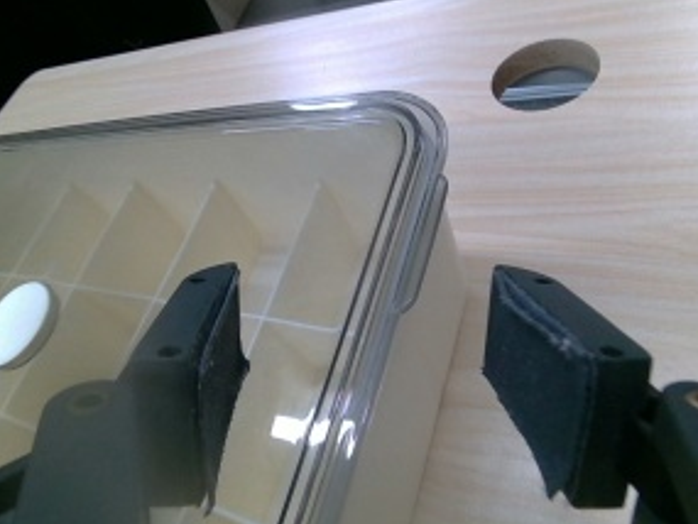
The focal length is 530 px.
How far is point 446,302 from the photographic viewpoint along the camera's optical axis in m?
0.193

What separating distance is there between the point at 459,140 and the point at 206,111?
0.123 metres

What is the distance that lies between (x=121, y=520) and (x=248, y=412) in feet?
0.488

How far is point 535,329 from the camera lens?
0.086m

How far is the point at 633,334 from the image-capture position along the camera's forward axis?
18.9 cm

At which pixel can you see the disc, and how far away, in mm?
(15,324), 189 mm

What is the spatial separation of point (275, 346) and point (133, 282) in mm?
106

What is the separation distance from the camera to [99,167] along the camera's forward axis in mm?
269

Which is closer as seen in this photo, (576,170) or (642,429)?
(642,429)

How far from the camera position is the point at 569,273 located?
209mm

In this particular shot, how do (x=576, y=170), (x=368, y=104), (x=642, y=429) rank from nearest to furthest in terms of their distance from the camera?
1. (x=642, y=429)
2. (x=368, y=104)
3. (x=576, y=170)

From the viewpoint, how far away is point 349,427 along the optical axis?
12.4cm

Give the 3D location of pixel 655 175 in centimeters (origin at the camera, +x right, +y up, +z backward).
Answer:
(12.1, 3.4, -21.7)

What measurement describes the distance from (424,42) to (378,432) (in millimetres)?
249

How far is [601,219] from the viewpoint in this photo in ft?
0.711

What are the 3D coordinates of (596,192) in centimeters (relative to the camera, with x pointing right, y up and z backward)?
(10.1, 2.8, -22.3)

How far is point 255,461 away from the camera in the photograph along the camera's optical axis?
195mm

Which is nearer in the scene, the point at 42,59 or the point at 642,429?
the point at 642,429
